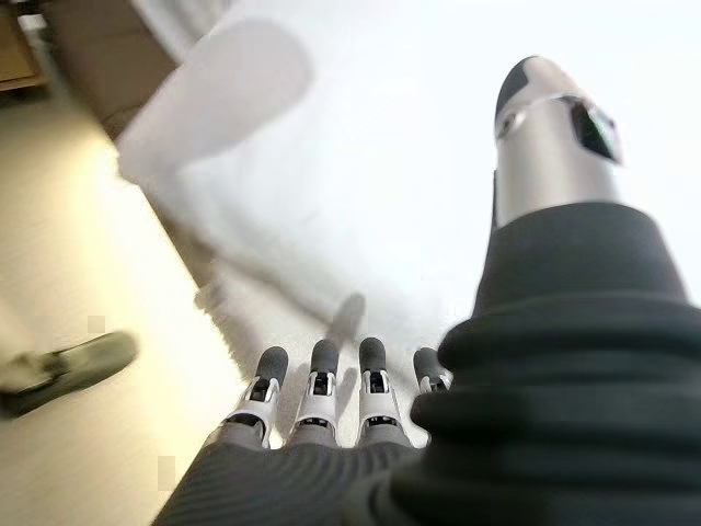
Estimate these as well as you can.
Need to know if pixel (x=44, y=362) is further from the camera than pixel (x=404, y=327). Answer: yes
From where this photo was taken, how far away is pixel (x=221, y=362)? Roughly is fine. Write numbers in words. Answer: fifty-seven centimetres
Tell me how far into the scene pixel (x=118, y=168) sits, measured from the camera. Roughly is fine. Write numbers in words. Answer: thirty-four centimetres
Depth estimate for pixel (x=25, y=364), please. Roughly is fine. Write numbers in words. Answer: fifty centimetres
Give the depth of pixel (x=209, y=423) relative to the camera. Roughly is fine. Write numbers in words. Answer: fifty-two centimetres
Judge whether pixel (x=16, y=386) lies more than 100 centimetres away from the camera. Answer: no
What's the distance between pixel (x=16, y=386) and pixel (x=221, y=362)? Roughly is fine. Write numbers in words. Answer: twenty-eight centimetres
